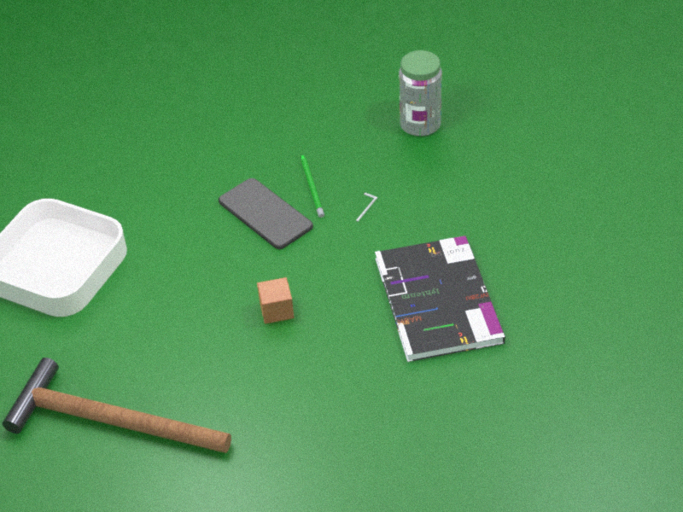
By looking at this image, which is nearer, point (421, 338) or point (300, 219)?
point (421, 338)

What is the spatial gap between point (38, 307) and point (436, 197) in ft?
2.009

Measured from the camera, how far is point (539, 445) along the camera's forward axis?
163.2cm

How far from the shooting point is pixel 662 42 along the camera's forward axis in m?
2.197

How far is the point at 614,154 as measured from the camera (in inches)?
78.90

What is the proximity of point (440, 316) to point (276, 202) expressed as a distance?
34.0 cm

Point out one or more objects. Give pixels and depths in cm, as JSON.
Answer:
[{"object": "tray", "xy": [58, 256], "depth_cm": 189.9}, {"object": "book", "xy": [439, 299], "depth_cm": 179.1}]

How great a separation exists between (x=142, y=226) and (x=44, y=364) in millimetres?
303

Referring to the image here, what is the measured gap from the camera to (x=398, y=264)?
184.0cm

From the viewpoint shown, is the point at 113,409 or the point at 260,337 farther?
the point at 260,337

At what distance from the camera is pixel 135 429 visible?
1.663 metres

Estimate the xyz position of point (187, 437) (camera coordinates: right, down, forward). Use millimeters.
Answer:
(-197, 232, 1639)

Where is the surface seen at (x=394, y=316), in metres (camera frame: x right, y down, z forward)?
(0.074, 0.084, 1.790)

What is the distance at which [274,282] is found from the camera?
5.875 ft

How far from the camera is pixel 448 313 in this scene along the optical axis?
5.814 ft

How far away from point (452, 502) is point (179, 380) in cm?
40.9

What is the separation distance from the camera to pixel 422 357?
173.7 cm

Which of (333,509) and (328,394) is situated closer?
(333,509)
